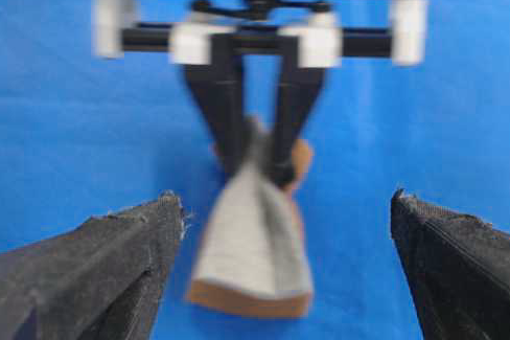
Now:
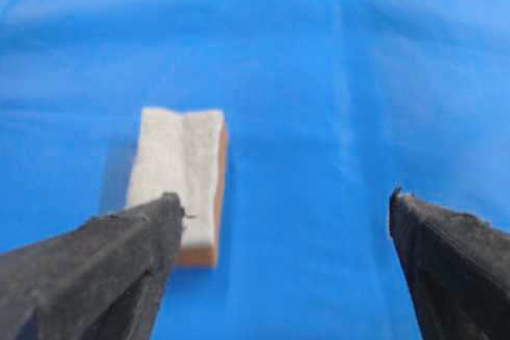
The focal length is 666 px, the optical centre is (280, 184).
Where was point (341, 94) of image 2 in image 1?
[363, 79]
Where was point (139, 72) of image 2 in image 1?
hidden
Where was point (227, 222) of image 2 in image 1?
hidden
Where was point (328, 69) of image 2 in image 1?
hidden
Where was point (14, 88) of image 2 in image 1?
out of view
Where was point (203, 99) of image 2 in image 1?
hidden
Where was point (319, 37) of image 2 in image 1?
[337, 1]
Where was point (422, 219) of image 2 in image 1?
on the gripper
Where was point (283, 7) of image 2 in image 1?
out of view
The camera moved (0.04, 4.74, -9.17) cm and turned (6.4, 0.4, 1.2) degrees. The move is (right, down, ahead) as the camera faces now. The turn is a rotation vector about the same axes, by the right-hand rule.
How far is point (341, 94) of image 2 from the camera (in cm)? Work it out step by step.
Same point in image 1: (363, 79)
Lens distortion: small
With the camera's turn undone = (363, 79) rotated by (-6.4, -0.4, -1.2) degrees = (356, 153)
Shift in y = 153 - 94 = 59 px
Pixels from centre = 153 - 184 = -31 px
Depth = (focal length · move down - pixels from centre · move ahead) / shift = (666 · 4.74 - (-31) · (-9.17)) / 59 = (3156.84 - 284.27) / 59 = 2872.57 / 59 = 48.7 cm
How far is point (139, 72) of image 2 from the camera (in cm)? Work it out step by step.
Same point in image 1: hidden, so can't triangulate
Depth by eye ≈ 49.7 cm
